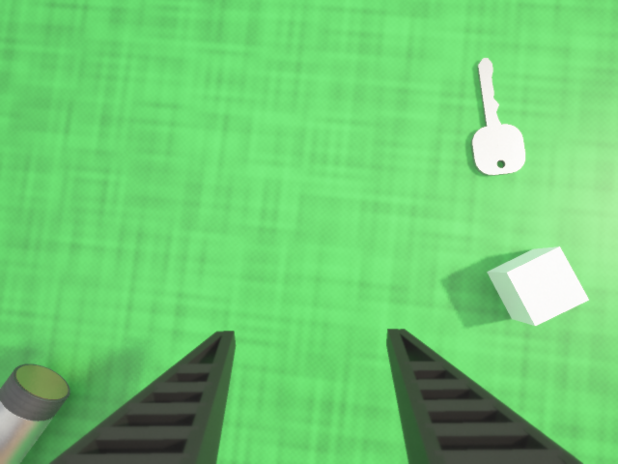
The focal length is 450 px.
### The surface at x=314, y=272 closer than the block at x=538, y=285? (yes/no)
No.

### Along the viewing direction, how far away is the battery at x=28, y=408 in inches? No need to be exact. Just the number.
7

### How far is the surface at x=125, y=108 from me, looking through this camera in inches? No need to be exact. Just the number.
9

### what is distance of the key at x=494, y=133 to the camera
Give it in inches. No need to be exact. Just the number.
8

